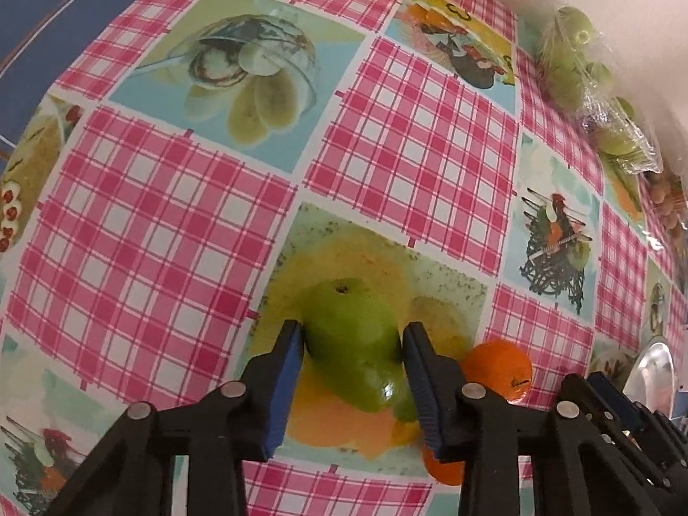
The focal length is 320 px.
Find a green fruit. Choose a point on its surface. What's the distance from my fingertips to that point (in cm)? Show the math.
Where the fingertips would meet: pixel (348, 327), depth ~ 13.1 cm
Green fruit: pixel (350, 330), depth ~ 10.5 cm
Forward = object depth - fingertip depth = 10.5 - 13.1 = -2.6 cm
Right of the fingertips ~ 0.1 cm
Down from the fingertips ~ -0.6 cm
Distance = sqrt(forward**2 + right**2 + down**2) = sqrt((-2.6)**2 + 0.1**2 + (-0.6)**2) = 2.7 cm
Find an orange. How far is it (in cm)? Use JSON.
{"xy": [496, 363], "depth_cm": 13.1}
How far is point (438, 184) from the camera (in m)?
0.173
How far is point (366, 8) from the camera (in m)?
0.188
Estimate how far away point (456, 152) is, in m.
0.182
